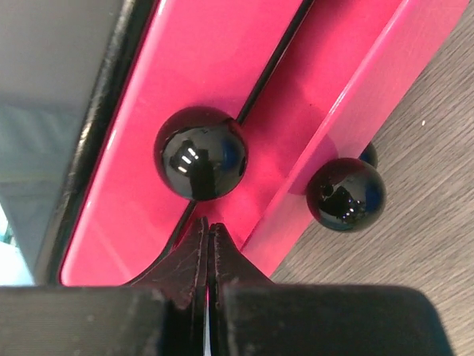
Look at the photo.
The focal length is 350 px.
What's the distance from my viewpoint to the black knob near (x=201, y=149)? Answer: The black knob near (x=201, y=149) sits about 0.102 meters away.
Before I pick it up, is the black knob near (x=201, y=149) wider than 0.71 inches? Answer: Yes
